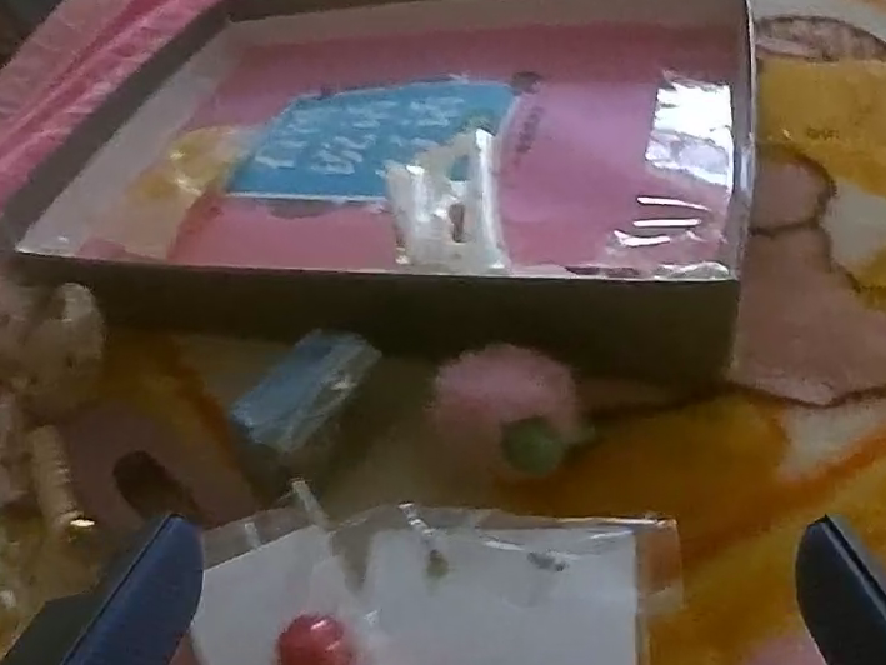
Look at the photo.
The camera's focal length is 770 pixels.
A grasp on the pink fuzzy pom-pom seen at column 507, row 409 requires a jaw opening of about 4 cm.
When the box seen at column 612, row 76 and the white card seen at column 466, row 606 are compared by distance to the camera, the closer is the white card.
